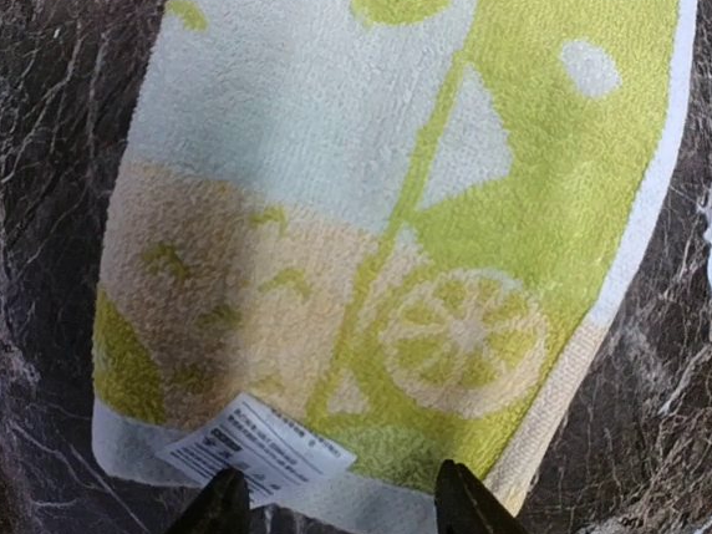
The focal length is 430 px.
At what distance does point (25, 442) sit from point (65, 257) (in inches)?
3.39

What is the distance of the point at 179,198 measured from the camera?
8.9 centimetres

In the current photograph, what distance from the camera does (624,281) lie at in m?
0.091

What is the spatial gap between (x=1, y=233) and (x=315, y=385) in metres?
0.112

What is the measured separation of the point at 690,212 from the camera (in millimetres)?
86

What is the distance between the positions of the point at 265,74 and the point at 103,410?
0.098 meters

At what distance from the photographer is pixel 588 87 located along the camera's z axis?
0.263ft

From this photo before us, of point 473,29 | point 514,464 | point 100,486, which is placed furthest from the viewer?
point 100,486

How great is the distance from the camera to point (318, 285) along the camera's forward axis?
3.65 inches

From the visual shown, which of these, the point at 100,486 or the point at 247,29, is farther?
the point at 100,486

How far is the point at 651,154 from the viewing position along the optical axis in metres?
0.083

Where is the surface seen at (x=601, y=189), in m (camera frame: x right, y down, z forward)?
(0.056, -0.017, 0.085)

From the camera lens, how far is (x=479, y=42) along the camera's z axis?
80 mm

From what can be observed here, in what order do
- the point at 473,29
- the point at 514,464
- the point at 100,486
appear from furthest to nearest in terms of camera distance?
the point at 100,486
the point at 514,464
the point at 473,29

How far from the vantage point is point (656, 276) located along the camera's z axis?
0.295ft

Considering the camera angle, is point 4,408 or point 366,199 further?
point 4,408

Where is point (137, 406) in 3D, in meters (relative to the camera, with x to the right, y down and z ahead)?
(-0.058, 0.037, 0.099)

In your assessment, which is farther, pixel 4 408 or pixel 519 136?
pixel 4 408

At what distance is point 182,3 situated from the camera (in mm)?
84

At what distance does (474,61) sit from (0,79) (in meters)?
0.141

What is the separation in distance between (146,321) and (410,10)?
0.307 feet

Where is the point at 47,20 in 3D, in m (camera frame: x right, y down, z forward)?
(-0.092, -0.075, 0.090)

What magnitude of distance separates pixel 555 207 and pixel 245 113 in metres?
0.070
